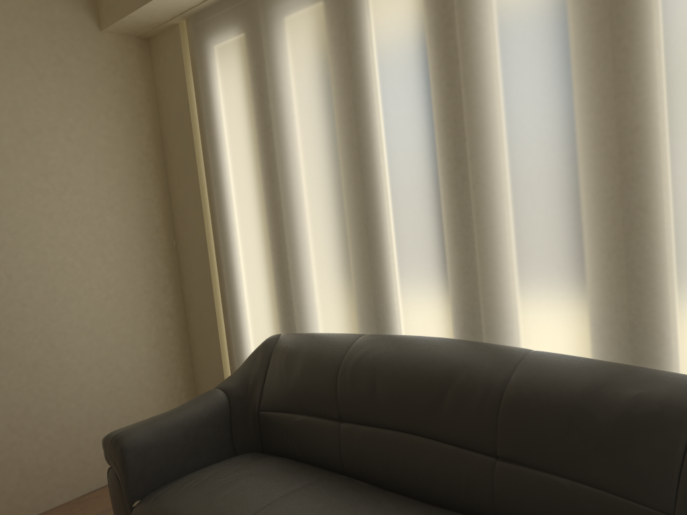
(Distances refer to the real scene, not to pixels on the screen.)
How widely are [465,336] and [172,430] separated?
128 centimetres

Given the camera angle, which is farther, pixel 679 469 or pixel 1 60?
pixel 1 60

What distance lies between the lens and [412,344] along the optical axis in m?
2.24

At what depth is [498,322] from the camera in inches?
89.8

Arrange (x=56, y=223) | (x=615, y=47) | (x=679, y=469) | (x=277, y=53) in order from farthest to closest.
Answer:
1. (x=56, y=223)
2. (x=277, y=53)
3. (x=615, y=47)
4. (x=679, y=469)

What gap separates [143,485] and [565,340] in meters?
1.72

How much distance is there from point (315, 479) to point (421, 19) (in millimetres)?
1805

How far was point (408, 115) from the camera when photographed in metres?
2.42

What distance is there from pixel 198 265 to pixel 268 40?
143 centimetres

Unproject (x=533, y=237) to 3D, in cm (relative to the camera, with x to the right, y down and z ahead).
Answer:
(68, -7, 213)

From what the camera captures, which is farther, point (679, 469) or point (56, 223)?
point (56, 223)

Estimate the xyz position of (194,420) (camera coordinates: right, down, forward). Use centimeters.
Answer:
(-64, 71, 257)

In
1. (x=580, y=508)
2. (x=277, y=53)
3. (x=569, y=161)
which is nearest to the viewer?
(x=580, y=508)

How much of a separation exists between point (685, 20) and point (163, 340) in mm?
3144

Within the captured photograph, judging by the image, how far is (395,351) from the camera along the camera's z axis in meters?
2.24

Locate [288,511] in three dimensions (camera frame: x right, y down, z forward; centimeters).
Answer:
(-18, 85, 198)

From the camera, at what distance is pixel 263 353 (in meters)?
2.80

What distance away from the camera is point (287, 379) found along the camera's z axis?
2.55 meters

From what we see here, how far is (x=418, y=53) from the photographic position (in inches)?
92.5

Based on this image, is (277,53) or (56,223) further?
(56,223)

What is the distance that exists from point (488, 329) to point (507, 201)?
1.65 feet

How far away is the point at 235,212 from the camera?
3.29m

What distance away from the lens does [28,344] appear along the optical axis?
3140 millimetres
